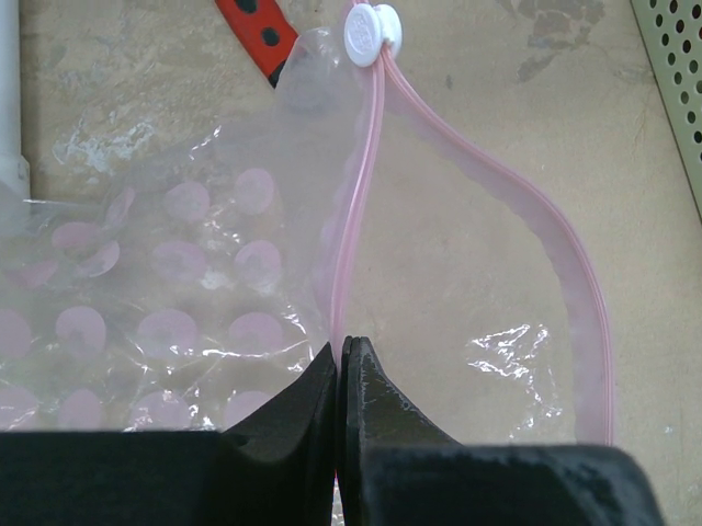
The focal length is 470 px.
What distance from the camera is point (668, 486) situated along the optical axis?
12.22 inches

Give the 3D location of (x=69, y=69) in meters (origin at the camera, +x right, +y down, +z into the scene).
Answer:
(-0.194, -0.134, 0.333)

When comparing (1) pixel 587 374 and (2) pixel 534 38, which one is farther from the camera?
(2) pixel 534 38

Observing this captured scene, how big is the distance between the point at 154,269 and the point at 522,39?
308 mm

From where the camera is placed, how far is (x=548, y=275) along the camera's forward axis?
12.83 inches

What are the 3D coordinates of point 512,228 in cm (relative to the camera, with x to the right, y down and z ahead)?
(11.5, -2.4, 32.9)

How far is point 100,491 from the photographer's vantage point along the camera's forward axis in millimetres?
31

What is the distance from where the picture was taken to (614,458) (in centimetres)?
3.1

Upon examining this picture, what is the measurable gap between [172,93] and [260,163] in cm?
7.9

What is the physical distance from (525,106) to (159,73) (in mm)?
262

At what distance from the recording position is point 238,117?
333 mm

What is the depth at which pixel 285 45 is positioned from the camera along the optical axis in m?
0.324

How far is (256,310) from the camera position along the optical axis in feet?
0.967

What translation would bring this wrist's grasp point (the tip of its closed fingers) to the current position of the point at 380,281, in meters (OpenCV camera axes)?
(0.021, -0.013, 0.174)

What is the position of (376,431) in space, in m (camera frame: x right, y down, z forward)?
(0.004, 0.028, 0.077)

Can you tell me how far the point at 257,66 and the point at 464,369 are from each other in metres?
0.257

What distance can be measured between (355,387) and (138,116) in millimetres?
302

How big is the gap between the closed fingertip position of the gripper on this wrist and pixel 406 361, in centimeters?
17.8

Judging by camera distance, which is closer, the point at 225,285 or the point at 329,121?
the point at 225,285

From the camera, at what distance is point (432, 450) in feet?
0.107

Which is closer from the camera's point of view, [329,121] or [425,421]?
[425,421]

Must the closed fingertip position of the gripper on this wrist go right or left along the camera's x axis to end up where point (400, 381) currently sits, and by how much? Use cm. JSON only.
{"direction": "right", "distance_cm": 3.4}

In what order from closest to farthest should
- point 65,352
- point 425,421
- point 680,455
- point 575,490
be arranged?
point 575,490
point 425,421
point 65,352
point 680,455

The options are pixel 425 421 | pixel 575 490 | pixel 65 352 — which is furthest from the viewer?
pixel 65 352

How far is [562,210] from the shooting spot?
33.0 centimetres

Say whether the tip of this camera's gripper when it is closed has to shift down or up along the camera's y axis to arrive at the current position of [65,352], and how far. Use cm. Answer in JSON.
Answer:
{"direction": "down", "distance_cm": 2.9}

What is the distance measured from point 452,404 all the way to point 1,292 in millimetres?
302
